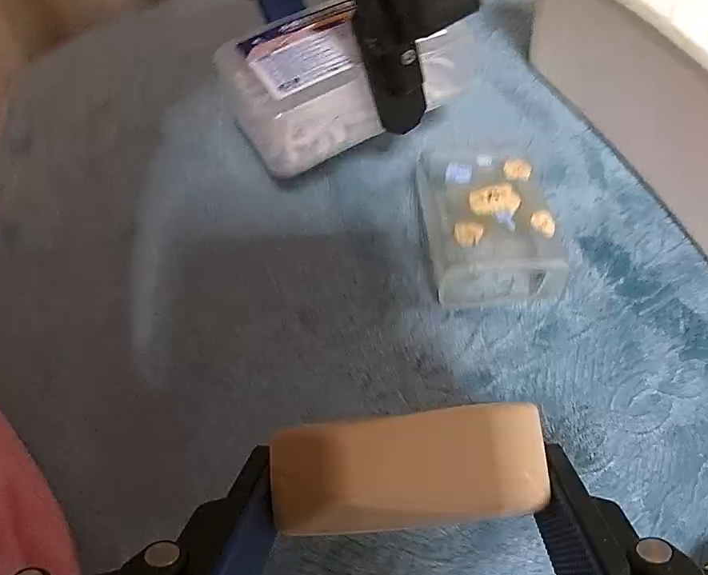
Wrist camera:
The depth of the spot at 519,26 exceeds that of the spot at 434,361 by 0.118 m.
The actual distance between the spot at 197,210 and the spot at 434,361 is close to 0.126 m.
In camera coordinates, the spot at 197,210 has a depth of 0.218 m.
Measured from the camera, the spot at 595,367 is 0.173 m away.
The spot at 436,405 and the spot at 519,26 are 0.271 m apart.
